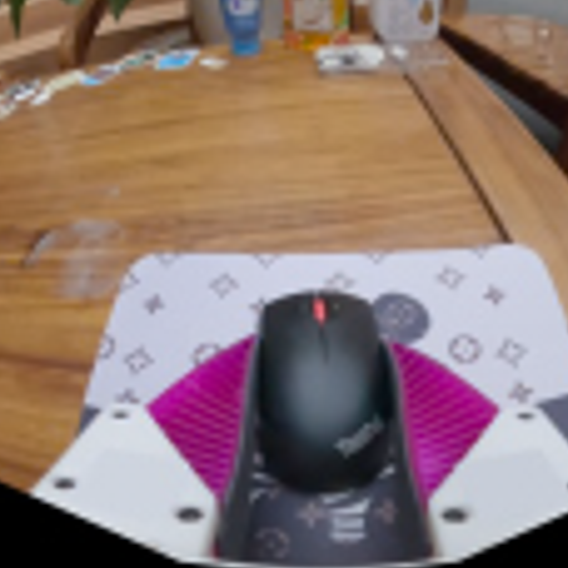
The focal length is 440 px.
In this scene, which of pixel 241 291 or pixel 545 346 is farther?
pixel 241 291

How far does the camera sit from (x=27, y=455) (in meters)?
0.189

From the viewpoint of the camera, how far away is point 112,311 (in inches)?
9.86

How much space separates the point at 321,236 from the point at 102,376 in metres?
0.158

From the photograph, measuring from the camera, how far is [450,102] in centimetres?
36.7

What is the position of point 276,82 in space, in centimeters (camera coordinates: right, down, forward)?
(-1.0, -21.0, 42.4)

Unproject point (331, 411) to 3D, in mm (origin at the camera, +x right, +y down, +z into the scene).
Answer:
(14, 41, 135)

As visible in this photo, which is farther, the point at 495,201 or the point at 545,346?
the point at 495,201

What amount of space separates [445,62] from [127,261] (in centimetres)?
39.9

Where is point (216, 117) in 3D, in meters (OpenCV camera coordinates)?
(-0.066, -0.154, 0.386)

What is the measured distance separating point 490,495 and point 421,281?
0.575 feet

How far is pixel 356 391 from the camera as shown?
0.139 metres

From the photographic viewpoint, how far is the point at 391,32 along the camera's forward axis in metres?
0.454

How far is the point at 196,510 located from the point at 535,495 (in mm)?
69

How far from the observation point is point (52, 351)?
0.766 ft

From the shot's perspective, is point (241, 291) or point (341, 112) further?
point (341, 112)

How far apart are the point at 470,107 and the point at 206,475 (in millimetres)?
390

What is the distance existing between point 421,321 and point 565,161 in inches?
21.37

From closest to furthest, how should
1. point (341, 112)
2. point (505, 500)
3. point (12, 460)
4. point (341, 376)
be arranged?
point (505, 500) < point (341, 376) < point (12, 460) < point (341, 112)

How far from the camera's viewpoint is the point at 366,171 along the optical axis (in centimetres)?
31.4

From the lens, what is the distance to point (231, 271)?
26.2 centimetres

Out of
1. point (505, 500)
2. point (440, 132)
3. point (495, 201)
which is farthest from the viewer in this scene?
point (440, 132)

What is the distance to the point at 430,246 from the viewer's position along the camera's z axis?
260mm
